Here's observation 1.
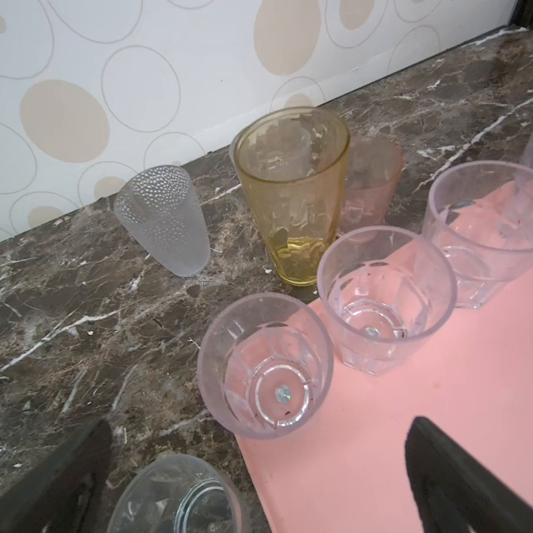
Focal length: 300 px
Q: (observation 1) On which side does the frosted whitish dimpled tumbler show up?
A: Left.
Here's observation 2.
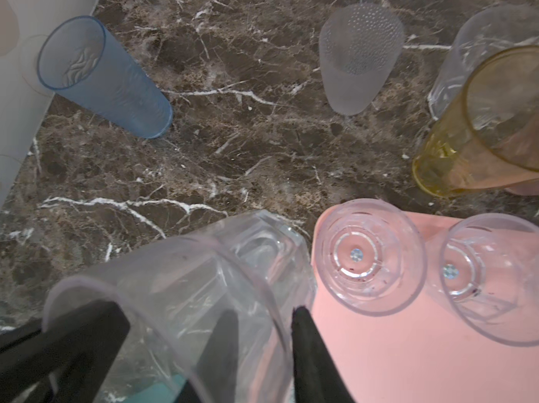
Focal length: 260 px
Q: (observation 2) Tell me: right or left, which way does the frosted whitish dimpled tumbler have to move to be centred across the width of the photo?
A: Left.
